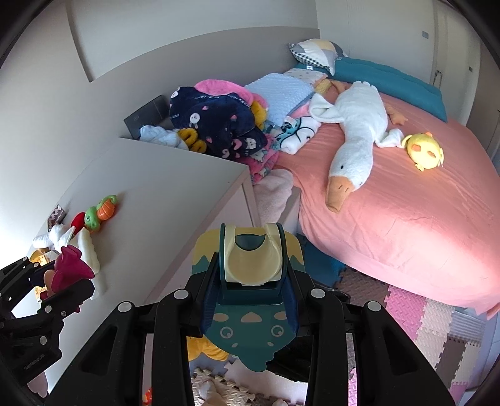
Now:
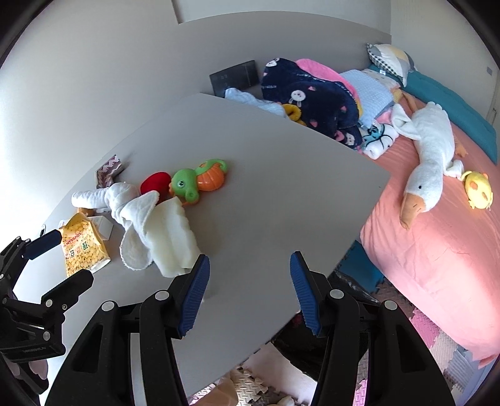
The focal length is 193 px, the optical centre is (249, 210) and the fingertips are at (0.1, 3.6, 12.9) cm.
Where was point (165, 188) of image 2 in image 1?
[82, 223]
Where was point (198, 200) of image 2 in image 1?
[100, 228]
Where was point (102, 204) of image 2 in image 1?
[51, 242]
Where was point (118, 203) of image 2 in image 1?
[56, 239]
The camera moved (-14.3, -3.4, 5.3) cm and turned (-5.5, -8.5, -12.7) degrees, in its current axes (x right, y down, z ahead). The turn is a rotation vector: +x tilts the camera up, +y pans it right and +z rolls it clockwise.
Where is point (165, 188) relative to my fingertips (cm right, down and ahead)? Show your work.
Match in image 1: (82, 223)
Lens distortion: too large to triangulate
Depth ~ 23.5 cm
Right of the camera ~ -11.1 cm
Down from the camera ~ -2.9 cm
Offset = (right, down, depth) - fingertips = (-11.1, -2.9, 23.5) - (0.1, 3.6, 12.9) = (-11.2, -6.5, 10.6) cm
Between the fingers? no
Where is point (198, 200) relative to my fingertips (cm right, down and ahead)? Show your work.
Match in image 1: (100, 228)
Lens distortion: too large to triangulate
Depth ~ 22.9 cm
Right of the camera = (x - centre x) * depth / focal length = (198 - 249) * 22.9 / 193 = -6.1 cm
Down from the camera = (y - centre y) * depth / focal length = (200 - 210) * 22.9 / 193 = -1.2 cm
Offset = (right, down, depth) - fingertips = (-6.1, -1.2, 22.9) - (0.1, 3.6, 12.9) = (-6.2, -4.8, 10.0) cm
Between the fingers? no
